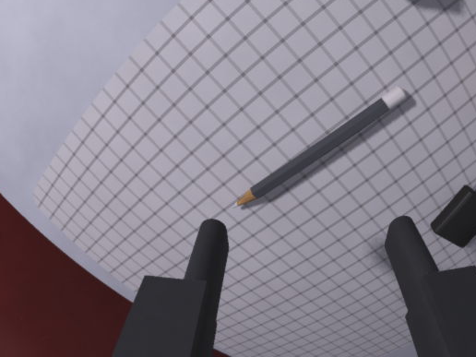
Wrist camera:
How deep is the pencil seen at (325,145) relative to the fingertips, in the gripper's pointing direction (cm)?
7.3 cm
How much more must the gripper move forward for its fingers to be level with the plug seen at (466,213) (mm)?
67 mm
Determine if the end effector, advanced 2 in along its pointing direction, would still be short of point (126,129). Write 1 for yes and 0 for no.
1
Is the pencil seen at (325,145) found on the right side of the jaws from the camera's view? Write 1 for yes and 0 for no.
1
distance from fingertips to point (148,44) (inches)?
5.7 in
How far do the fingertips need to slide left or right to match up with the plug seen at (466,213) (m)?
0.130 m to the right
